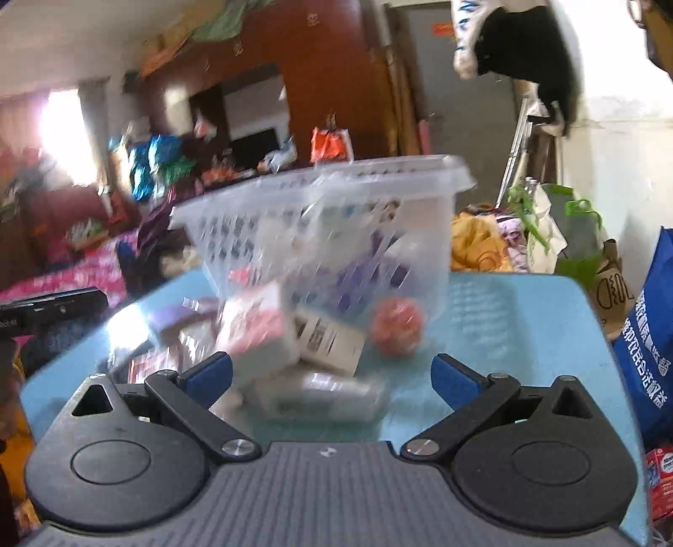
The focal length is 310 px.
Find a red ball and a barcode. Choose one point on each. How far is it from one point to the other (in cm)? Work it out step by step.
Red ball: pixel (398, 326), depth ≈ 21.7 cm
Barcode: pixel (328, 341), depth ≈ 21.3 cm
Difference across the image ≈ 5.0 cm
Depth difference = 21.7 - 21.3 = 0.4 cm
Total distance = √(difference across the image² + depth difference²) = √(5.0² + 0.4²) = 5.0 cm
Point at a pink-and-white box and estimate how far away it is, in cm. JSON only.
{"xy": [257, 328], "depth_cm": 17.8}
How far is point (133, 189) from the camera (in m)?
2.94
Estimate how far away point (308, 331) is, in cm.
21.5
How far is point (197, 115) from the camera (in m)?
2.78
